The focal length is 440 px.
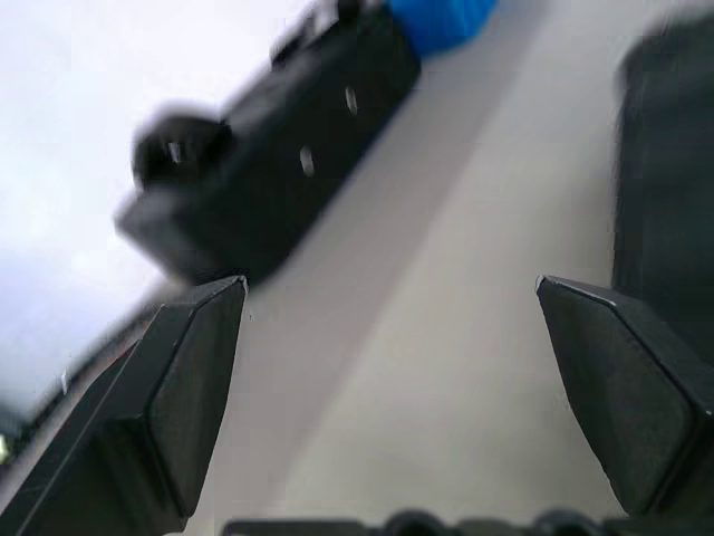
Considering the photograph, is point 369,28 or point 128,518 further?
point 369,28

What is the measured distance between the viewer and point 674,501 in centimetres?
6.3

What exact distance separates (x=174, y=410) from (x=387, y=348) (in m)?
0.167

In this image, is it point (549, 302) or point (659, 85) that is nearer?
point (549, 302)

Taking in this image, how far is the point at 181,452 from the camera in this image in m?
0.068

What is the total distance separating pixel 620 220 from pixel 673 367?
0.140m

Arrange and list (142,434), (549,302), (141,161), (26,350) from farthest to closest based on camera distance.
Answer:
1. (26,350)
2. (141,161)
3. (549,302)
4. (142,434)

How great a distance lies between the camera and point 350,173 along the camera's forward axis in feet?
1.376

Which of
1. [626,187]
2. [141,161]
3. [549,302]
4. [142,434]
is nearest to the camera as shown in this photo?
[142,434]

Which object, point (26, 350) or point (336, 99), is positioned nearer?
point (336, 99)

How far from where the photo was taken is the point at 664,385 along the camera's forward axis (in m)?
0.063

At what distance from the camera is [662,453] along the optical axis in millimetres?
63

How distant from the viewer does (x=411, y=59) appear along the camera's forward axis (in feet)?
1.612

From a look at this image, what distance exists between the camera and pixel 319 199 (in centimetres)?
39.9

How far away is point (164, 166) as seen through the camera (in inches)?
15.83

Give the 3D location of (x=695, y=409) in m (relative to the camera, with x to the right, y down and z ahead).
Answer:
(0.045, 0.019, 0.058)

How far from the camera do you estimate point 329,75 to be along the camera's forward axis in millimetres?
411

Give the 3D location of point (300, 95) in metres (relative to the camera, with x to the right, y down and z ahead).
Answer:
(-0.050, -0.156, 0.388)

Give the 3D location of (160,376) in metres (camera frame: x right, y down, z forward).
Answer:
(-0.028, 0.015, 0.063)

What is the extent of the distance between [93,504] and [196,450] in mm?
18

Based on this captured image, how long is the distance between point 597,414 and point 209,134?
36.2 cm

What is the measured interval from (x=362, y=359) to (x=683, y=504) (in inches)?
6.90

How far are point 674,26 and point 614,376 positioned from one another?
10.48 inches
